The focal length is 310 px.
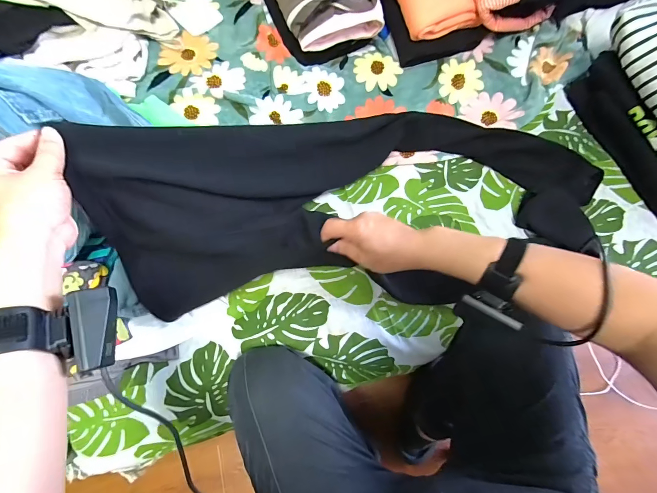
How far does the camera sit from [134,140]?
0.378 m

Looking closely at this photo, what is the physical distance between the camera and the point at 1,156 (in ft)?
0.988

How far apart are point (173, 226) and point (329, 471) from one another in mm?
383

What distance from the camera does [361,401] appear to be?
903 mm

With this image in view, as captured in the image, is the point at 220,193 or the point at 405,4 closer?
the point at 220,193

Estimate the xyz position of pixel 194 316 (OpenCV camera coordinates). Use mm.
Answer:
(-223, 116, 525)

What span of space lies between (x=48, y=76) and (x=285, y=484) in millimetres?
611

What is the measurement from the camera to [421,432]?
0.685 metres

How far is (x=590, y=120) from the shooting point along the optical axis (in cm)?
57.5

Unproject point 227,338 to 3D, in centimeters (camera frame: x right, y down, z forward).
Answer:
(-16.1, 14.6, 50.1)

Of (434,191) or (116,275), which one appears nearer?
(116,275)

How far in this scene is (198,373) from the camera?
48.9cm

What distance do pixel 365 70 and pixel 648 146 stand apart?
0.506 m

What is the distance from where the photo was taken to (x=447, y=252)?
1.223 ft

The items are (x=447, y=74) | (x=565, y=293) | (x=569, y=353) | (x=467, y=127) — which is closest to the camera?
(x=565, y=293)

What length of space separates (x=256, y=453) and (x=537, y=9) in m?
0.918

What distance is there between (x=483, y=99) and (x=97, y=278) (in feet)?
2.521

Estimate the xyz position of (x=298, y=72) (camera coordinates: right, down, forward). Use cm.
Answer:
(-6.3, -36.8, 66.3)

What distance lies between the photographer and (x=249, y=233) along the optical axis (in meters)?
0.481

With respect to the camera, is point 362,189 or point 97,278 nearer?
point 97,278

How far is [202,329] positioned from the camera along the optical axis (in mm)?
520

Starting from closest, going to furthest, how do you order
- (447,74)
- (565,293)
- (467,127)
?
1. (565,293)
2. (467,127)
3. (447,74)

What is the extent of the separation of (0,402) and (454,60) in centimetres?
82.8
